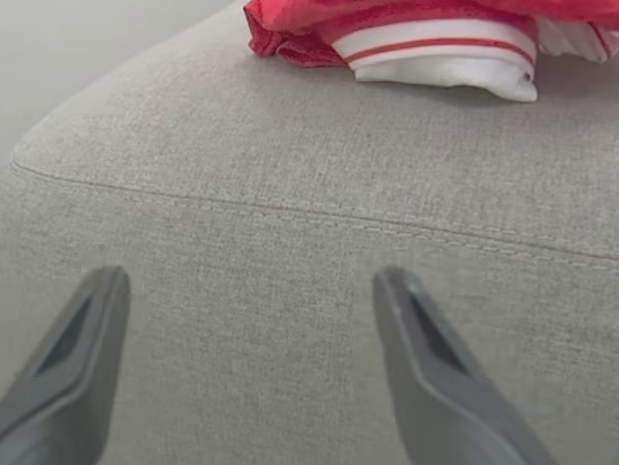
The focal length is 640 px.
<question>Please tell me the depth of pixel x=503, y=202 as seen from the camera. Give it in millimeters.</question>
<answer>269 millimeters</answer>
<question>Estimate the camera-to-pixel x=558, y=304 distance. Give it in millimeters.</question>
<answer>252 millimeters</answer>
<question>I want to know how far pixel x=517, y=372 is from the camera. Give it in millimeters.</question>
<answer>257 millimeters</answer>
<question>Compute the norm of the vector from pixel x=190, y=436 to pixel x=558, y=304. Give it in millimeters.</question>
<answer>192 millimeters</answer>
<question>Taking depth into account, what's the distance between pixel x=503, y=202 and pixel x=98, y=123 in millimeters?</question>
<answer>218 millimeters</answer>
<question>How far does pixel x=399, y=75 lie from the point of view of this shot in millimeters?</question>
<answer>328 millimeters</answer>
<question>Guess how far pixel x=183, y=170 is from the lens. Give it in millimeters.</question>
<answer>310 millimeters</answer>
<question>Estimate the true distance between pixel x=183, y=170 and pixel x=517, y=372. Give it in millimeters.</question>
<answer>176 millimeters</answer>
